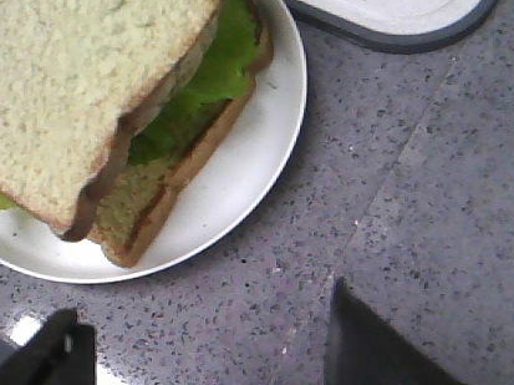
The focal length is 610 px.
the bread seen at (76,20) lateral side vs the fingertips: Left.
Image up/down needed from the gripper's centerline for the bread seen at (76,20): Up.
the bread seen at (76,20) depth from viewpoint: 22.3 cm.
